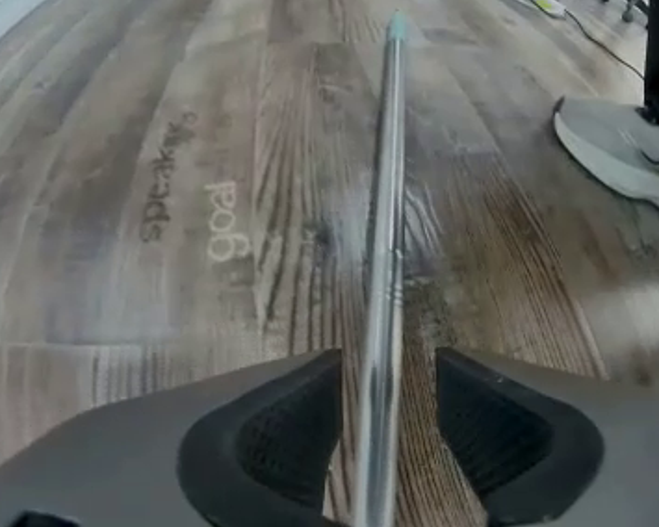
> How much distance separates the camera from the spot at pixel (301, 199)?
0.176 m
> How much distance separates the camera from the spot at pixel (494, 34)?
0.279 m
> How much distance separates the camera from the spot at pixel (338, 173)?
0.183 m
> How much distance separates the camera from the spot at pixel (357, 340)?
0.144 m
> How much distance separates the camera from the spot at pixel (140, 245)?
0.167 m
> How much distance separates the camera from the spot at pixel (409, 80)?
0.222 m
